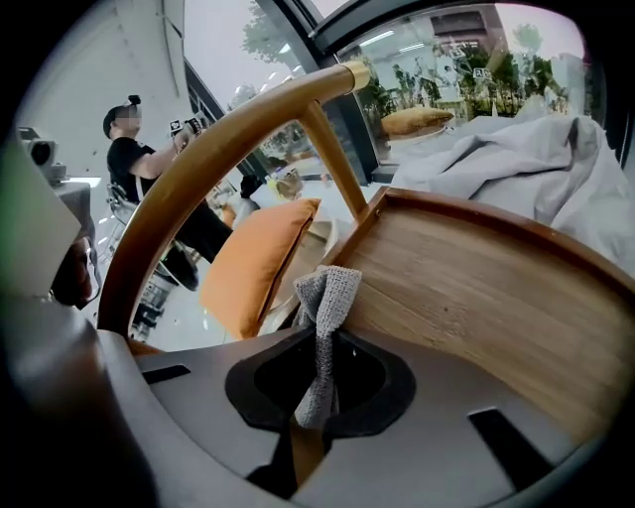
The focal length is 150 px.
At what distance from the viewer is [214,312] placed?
0.392 m

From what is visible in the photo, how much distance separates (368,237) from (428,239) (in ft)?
0.170

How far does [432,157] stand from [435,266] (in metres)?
0.547

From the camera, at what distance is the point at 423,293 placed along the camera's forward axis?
0.089 metres

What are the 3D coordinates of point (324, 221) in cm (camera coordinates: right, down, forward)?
(0.3, -12.8, 60.7)

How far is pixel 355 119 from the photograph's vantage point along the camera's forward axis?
500 millimetres

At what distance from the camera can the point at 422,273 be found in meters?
0.096

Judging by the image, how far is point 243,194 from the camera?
189.7 cm

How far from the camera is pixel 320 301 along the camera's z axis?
0.329 feet

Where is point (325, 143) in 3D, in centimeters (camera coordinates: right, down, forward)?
(0.1, -8.4, 10.0)

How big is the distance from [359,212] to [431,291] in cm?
9.6

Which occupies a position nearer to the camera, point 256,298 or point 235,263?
point 256,298

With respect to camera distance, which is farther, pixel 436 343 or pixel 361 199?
pixel 361 199

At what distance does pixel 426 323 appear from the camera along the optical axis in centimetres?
7.8

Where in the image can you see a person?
(140, 164)

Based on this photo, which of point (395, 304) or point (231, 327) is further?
point (231, 327)

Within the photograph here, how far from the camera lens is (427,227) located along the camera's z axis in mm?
111

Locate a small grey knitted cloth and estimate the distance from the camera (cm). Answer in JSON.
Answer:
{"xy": [332, 299], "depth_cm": 9.5}

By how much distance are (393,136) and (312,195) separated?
72.7cm
